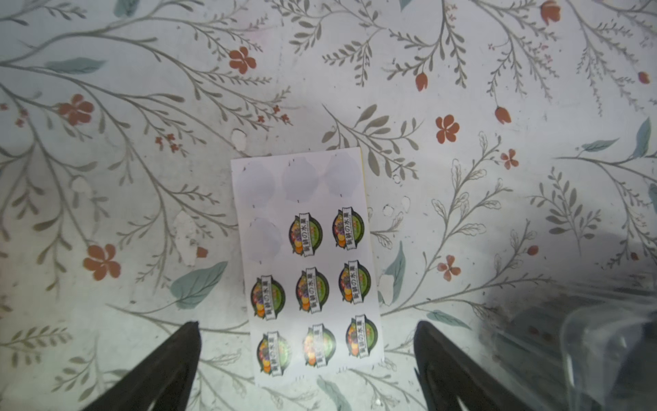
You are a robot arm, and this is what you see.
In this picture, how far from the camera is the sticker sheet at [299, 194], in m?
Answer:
0.130 m.
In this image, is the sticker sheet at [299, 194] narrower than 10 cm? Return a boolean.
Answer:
true
